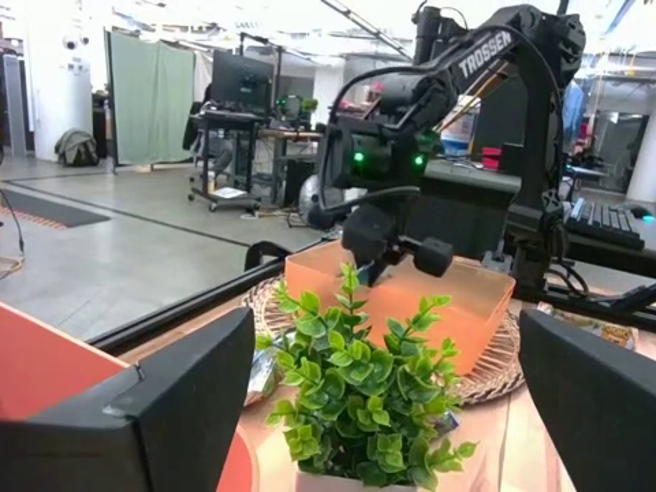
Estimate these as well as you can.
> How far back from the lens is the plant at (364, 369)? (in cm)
22 cm
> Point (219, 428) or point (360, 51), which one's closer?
point (219, 428)
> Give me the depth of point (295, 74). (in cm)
488 cm
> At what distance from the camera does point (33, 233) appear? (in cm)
302 cm
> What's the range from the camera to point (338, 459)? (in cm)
24 cm
